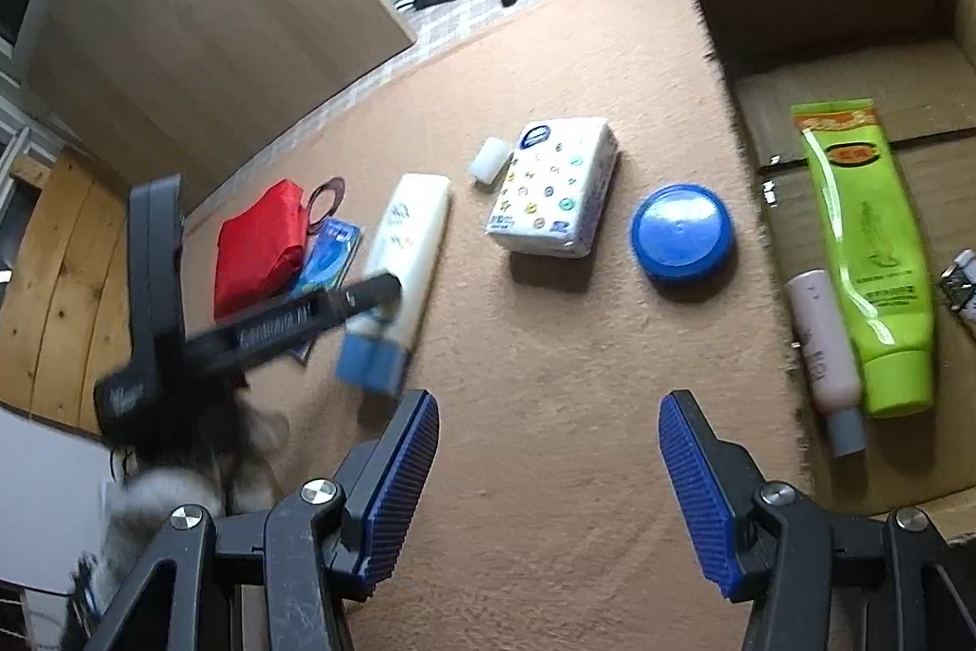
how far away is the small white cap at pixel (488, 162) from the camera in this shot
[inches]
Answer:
I'd say 11.7 in.
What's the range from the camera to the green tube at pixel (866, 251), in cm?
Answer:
Somewhere near 16.3 cm.
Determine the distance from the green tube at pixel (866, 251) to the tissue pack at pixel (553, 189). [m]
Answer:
They're about 0.152 m apart.
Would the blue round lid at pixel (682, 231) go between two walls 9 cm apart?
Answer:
yes
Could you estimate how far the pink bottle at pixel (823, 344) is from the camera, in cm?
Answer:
I'd estimate 15.5 cm.
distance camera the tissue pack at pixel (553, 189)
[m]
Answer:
I'd estimate 0.240 m.
